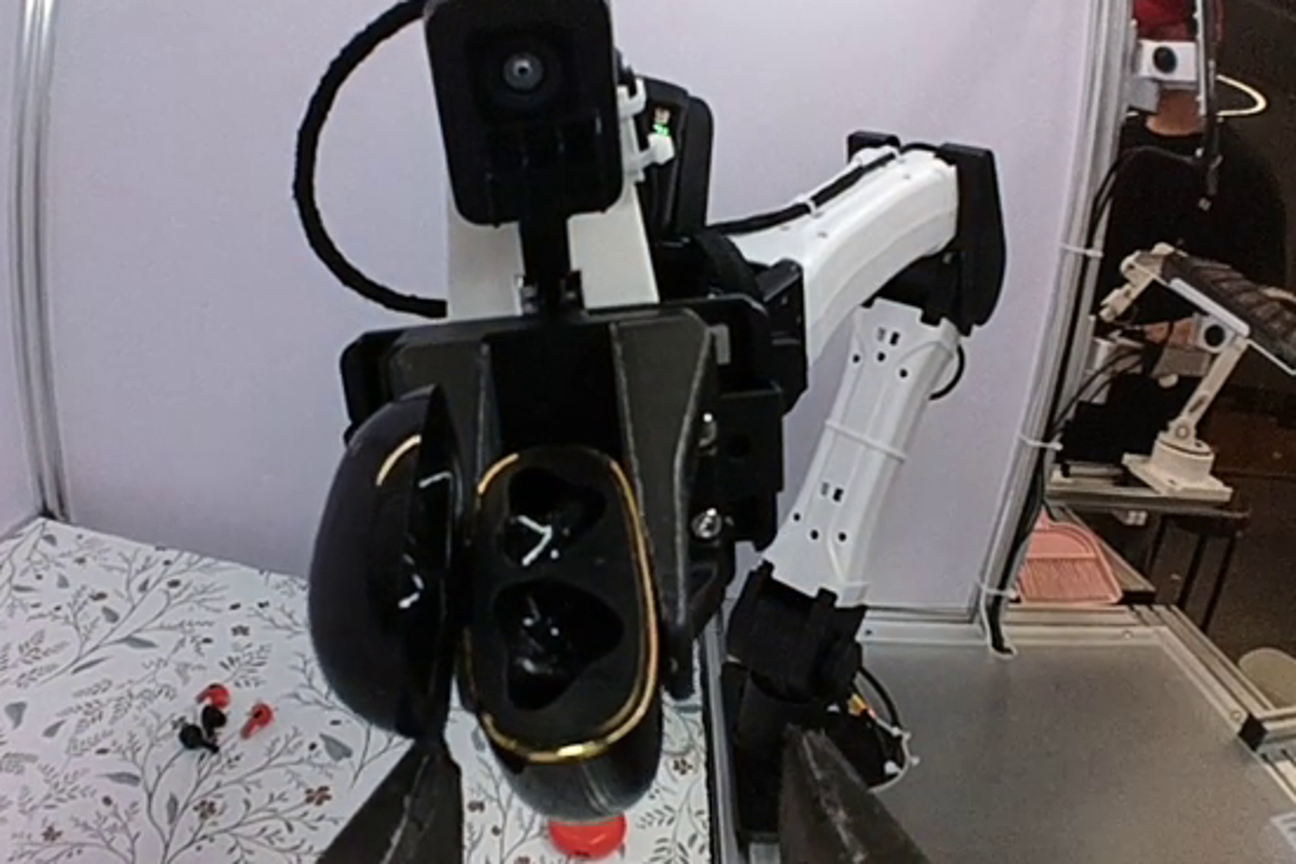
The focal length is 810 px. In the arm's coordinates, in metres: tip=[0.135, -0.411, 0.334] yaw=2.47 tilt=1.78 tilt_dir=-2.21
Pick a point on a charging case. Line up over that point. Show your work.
Charging case: pixel (557, 610)
Going straight down, the gripper lands at: (622, 770)
Gap right in the picture ≈ -0.010 m
Gap up in the picture ≈ 0.006 m
Picture right, in the arm's axes = (cos(yaw), sin(yaw)) = (cos(2.47), sin(2.47)) = (-0.783, 0.622)
Picture up, in the arm's axes = (-sin(yaw), cos(yaw)) = (-0.622, -0.783)
Move = gap right × picture right + gap up × picture up = -0.010 × (-0.783, 0.622) + 0.006 × (-0.622, -0.783) = (0.004, -0.011) m
New position = tip + move = (0.135, -0.411) + (0.004, -0.011) = (0.139, -0.422) m
Distance to move = √(0.004² + (-0.011)²) = 0.012 m
Lined up to begin with (within 0.02 m)? 0.012 < 0.02, so yes
